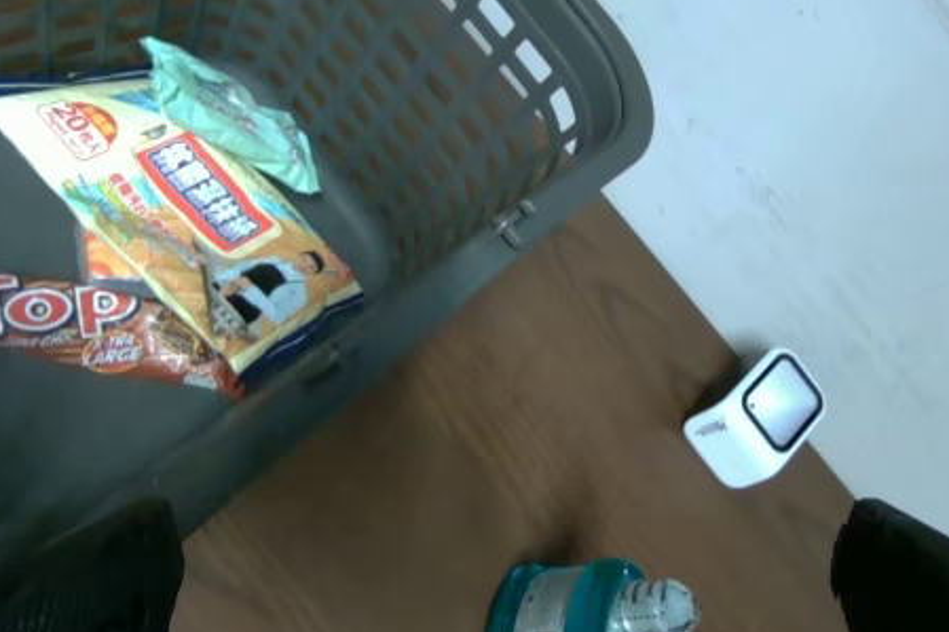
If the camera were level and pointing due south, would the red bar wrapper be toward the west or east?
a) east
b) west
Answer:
a)
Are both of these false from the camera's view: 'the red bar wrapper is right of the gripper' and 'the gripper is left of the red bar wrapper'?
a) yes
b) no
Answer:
a)
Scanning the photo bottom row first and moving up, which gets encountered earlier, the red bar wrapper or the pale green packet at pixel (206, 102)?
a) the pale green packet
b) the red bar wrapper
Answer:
b)
